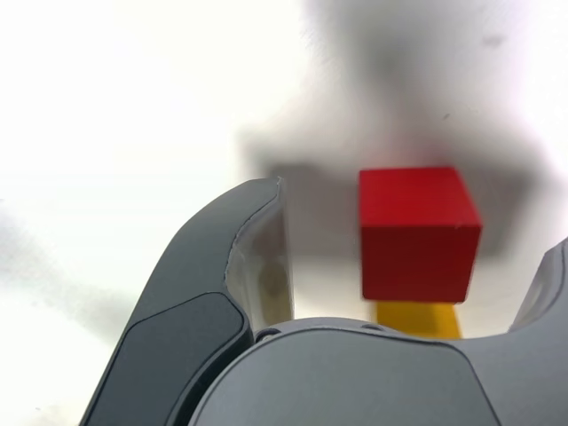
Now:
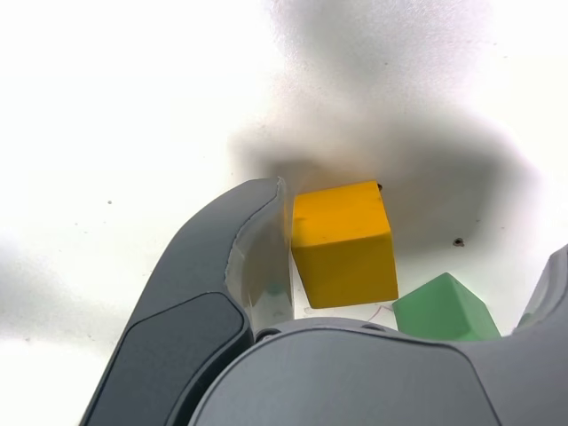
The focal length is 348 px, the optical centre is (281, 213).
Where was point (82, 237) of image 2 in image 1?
hidden
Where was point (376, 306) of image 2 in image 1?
hidden
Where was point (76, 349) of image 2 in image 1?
hidden
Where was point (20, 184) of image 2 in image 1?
[130, 233]
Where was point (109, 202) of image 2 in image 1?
hidden
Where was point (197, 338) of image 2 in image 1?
on the gripper
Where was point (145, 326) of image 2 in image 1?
on the gripper
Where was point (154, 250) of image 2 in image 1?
hidden
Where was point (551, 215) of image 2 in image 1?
out of view
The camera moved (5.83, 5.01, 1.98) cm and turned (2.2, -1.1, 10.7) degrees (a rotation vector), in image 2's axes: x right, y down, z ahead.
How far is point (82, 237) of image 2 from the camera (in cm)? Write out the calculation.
Match in image 1: hidden, so can't triangulate
Depth by eye ≈ 20.0 cm
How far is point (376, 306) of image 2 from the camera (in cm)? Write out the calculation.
Match in image 1: hidden, so can't triangulate
Depth by eye ≈ 21.6 cm
